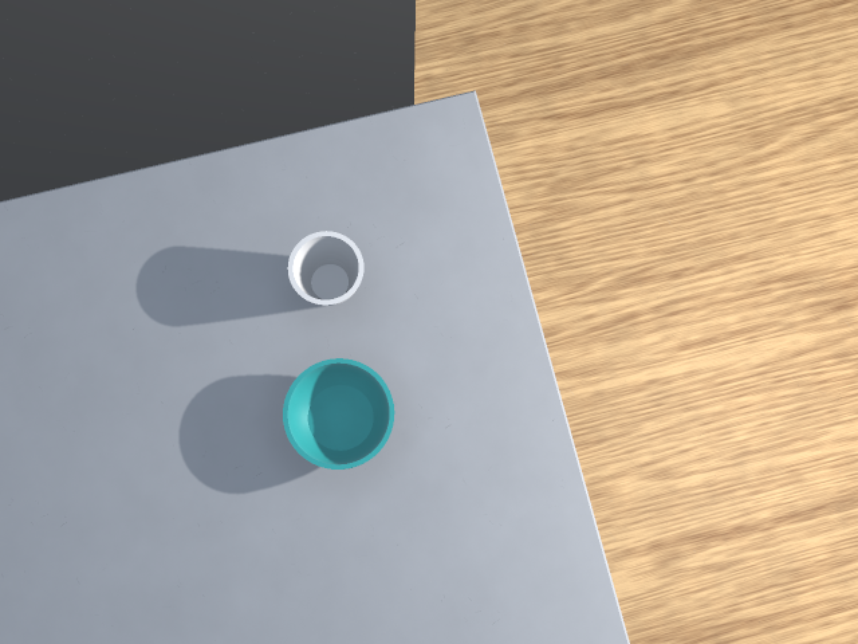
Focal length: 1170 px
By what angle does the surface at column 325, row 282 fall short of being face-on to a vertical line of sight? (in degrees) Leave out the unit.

0

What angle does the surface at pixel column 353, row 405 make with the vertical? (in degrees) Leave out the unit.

90

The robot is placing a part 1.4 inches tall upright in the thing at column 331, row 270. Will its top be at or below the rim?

yes

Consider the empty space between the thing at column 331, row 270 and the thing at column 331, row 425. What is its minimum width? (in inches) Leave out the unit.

1.7

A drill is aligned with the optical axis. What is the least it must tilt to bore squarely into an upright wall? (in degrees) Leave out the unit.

79

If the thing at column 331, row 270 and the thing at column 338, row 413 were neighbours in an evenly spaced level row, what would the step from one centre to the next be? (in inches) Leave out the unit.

4.7

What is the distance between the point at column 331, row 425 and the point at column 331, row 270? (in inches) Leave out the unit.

5.4

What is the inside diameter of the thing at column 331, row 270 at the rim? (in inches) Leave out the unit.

2.1

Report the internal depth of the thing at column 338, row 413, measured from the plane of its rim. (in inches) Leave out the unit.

1.1

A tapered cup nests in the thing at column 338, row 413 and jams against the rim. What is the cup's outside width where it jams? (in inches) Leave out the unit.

3.3

